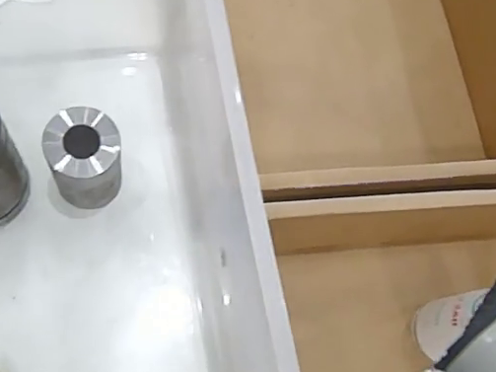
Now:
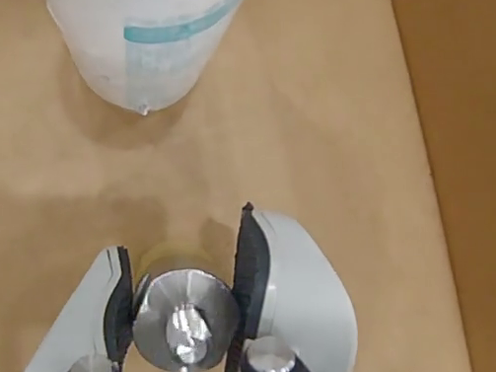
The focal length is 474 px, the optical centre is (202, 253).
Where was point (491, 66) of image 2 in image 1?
out of view
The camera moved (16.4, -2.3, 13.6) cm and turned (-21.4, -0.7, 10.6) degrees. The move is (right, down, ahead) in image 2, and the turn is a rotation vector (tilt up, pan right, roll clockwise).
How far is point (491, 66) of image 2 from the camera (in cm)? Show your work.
Match in image 1: out of view, so can't triangulate
Depth ~ 11.9 cm
